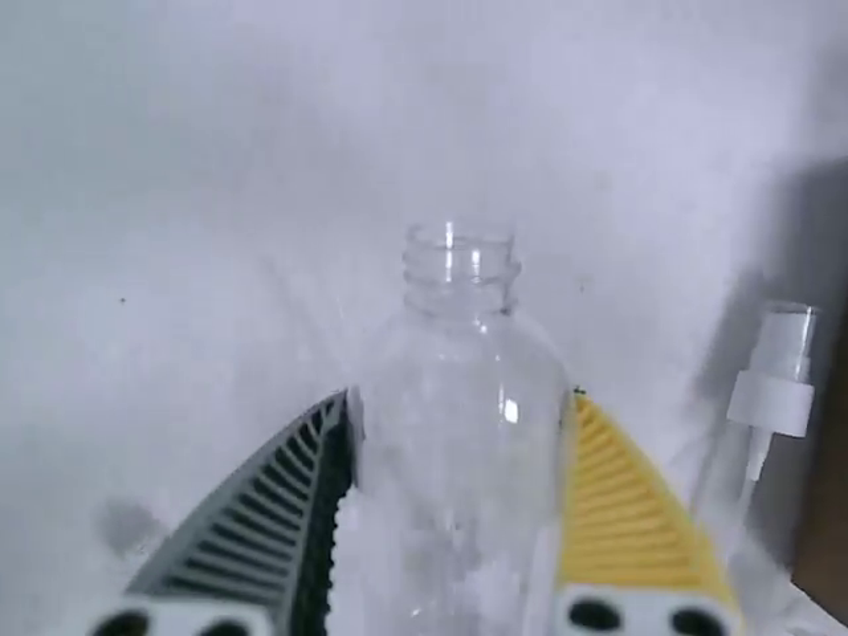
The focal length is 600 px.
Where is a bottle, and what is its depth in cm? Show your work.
Position in the image: (455, 480)
Edges: (362, 427), (560, 430)
Size in the image = √((560 - 362)² + (430 - 427)²) = 198 px
Real size ≈ 3.7 cm
Depth = focal length × real size / size in the image = 600 × 3.7 / 198 = 11.2 cm
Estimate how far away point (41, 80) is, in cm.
17.5
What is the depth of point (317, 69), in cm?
18.5
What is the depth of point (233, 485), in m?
0.099
